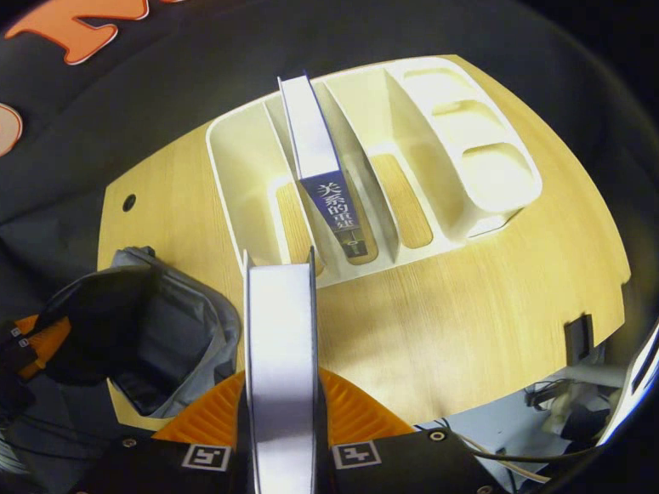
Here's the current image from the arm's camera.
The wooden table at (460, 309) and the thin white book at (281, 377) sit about 30.3 cm from each other.
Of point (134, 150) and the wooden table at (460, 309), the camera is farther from point (134, 150).
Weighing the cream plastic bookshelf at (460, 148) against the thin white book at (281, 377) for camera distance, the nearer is the thin white book.
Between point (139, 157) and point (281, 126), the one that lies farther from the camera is point (139, 157).
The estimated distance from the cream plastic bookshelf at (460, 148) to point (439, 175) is 6.0 cm.
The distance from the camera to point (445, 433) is 6.6 cm.
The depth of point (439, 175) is 30.2 cm.
